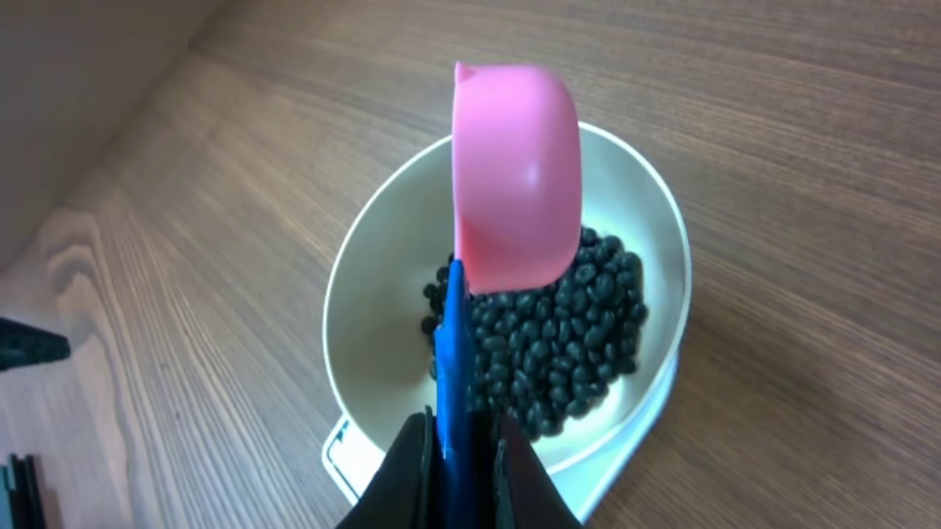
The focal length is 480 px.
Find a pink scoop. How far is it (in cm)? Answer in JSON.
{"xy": [515, 144], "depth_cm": 12.0}
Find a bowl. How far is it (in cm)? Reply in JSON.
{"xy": [397, 247], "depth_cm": 26.8}
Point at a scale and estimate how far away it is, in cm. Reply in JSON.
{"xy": [350, 456], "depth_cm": 29.6}
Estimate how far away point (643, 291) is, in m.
0.228
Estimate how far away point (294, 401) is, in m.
0.357
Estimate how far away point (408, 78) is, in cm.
45.2
